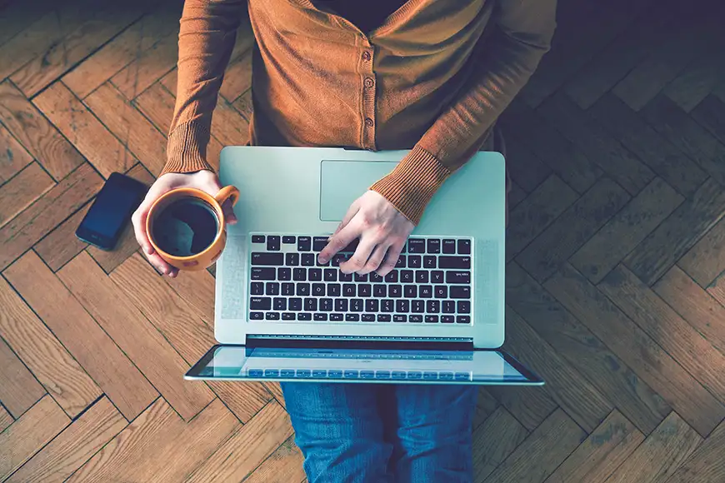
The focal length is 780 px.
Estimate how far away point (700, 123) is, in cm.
130.1
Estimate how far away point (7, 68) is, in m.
1.31
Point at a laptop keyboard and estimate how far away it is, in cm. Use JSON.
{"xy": [360, 295], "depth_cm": 94.8}
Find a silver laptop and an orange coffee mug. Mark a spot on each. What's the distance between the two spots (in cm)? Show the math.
Silver laptop: pixel (358, 309), depth ≈ 94.8 cm
Orange coffee mug: pixel (189, 226), depth ≈ 86.4 cm
Gap in the image plane ≈ 21.2 cm
Depth gap = 94.8 - 86.4 = 8.4 cm
Distance = √(gap in the image plane² + depth gap²) = √(21.2² + 8.4²) = 22.8 cm
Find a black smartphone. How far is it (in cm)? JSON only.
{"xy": [111, 211], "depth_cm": 124.6}
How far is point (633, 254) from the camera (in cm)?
126.6
